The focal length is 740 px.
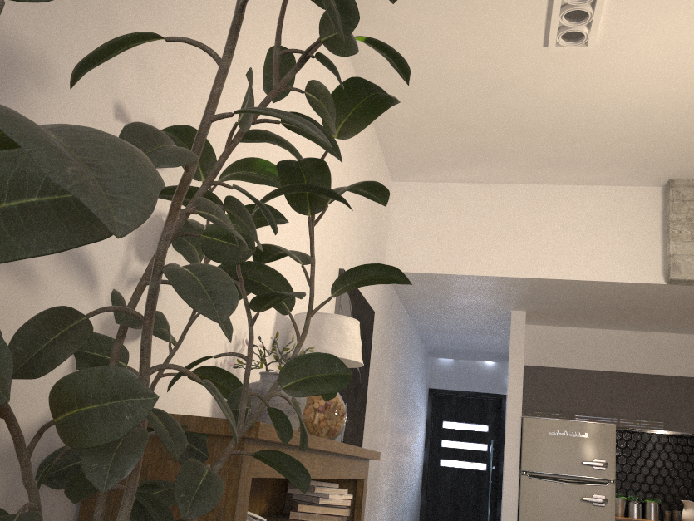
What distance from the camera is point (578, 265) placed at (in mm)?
5984

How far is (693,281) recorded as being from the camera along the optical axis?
18.5ft

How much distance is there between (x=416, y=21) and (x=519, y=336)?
3844 mm

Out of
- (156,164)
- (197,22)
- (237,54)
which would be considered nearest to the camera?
(156,164)

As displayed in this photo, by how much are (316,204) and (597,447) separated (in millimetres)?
5738

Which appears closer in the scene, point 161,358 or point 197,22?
point 161,358

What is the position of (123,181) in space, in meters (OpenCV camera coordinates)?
(-0.15, -0.05, 0.48)

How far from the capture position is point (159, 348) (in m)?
2.23

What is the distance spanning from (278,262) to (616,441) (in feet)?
17.2

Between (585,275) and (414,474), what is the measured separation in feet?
14.1

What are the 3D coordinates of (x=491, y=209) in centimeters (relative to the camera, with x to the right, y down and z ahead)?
(123, -43, 626)

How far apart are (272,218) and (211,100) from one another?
0.52 m

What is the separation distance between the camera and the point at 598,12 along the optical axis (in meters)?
3.90

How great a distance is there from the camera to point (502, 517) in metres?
6.71

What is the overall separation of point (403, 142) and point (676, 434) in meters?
4.10

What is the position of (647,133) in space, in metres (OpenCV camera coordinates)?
(2.10, -0.89, 5.18)

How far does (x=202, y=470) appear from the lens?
4.40 feet

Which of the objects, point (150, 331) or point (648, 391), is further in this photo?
point (648, 391)

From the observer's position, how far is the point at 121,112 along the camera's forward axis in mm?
1963

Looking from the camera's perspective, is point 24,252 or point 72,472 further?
point 72,472

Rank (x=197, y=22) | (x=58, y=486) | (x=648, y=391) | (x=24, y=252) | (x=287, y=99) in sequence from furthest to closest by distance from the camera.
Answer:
(x=648, y=391) > (x=287, y=99) > (x=197, y=22) > (x=58, y=486) > (x=24, y=252)

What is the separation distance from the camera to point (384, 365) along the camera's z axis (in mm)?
6500

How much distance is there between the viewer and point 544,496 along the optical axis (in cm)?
661
